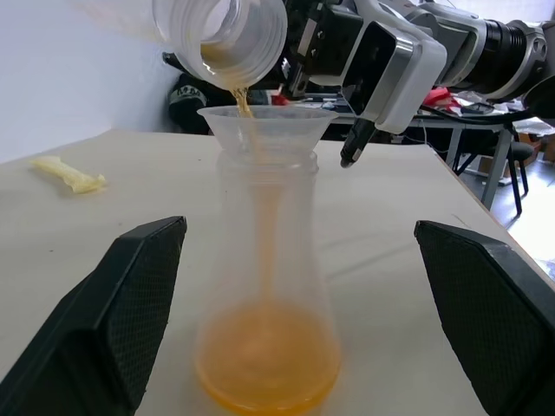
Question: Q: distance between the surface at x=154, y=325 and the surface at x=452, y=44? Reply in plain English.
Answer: The segment joining the surface at x=154, y=325 and the surface at x=452, y=44 has a length of 10.9 inches.

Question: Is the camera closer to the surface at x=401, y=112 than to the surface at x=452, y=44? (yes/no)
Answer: yes

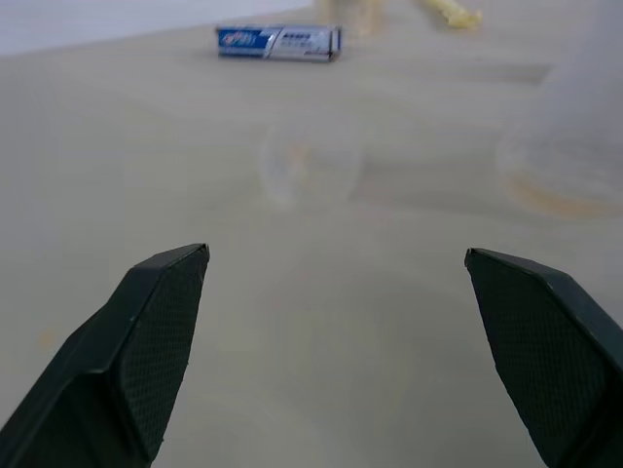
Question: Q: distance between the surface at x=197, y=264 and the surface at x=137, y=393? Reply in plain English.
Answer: The segment joining the surface at x=197, y=264 and the surface at x=137, y=393 has a length of 1.4 inches.

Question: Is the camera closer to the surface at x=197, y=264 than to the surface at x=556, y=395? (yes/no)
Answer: no

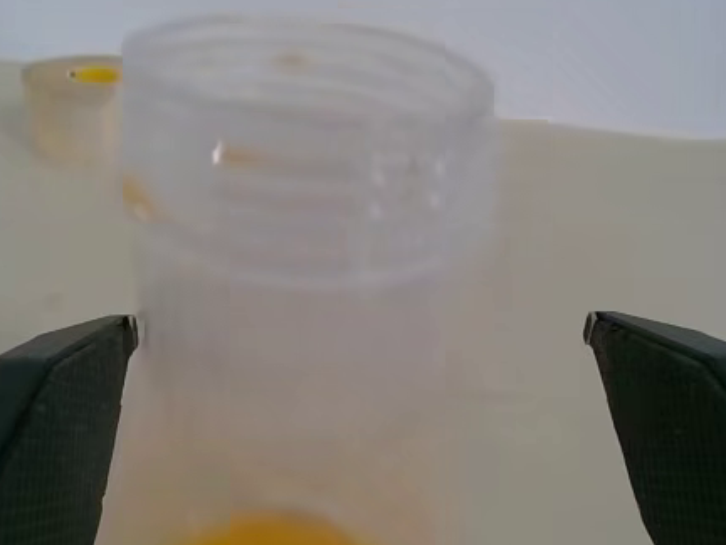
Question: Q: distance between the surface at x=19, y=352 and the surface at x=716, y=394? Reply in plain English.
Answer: The segment joining the surface at x=19, y=352 and the surface at x=716, y=394 has a length of 3.1 inches.

